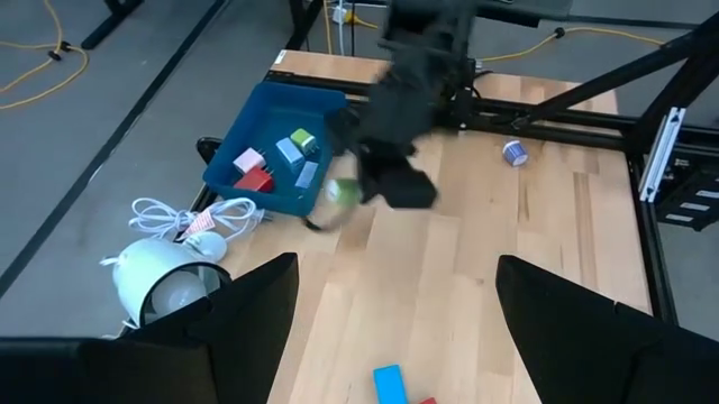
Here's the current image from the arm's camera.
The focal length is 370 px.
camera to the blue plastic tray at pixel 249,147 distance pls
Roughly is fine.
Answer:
Somewhere near 0.7 m.
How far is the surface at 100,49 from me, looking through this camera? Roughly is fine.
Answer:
Roughly 2.4 m from the viewpoint.
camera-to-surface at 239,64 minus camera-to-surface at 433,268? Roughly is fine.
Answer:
1.7 m behind.
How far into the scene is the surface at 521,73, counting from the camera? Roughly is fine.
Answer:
It's about 2.0 m away.
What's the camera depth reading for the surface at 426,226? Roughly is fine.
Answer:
Its depth is about 0.6 m.
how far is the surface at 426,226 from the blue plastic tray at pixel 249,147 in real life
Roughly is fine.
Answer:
Roughly 0.4 m in a straight line.
